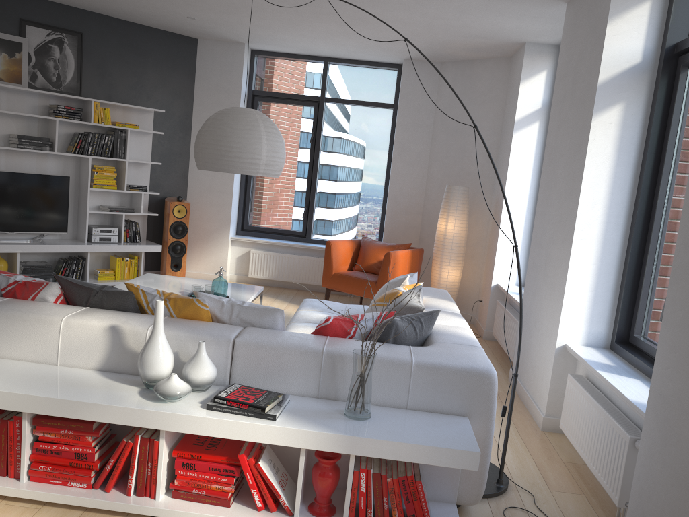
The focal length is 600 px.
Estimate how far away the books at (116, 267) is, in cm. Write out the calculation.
Edge pixels: (115, 256), (115, 279)
True size ≈ 26.9 cm
Apparent size = 279 − 256 = 23 px
Distance = focal length × true size / apparent size = 600 × 26.9 / 23 = 701.7 cm
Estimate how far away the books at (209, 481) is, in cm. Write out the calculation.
Edge pixels: (176, 479), (234, 482)
True size ≈ 25.7 cm
Apparent size = √((234 − 176)² + (482 − 479)²) = 58 px
Distance = focal length × true size / apparent size = 600 × 25.7 / 58 = 265.9 cm
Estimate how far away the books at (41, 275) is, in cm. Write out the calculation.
Edge pixels: (20, 273), (53, 273)
True size ≈ 35.6 cm
Apparent size = 53 − 20 = 33 px
Distance = focal length × true size / apparent size = 600 × 35.6 / 33 = 647.3 cm
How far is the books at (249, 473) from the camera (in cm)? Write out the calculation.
Edge pixels: (248, 441), (258, 511)
True size ≈ 30.8 cm
Apparent size = √((258 − 248)² + (511 − 441)²) = 71 px
Distance = focal length × true size / apparent size = 600 × 30.8 / 71 = 260.3 cm
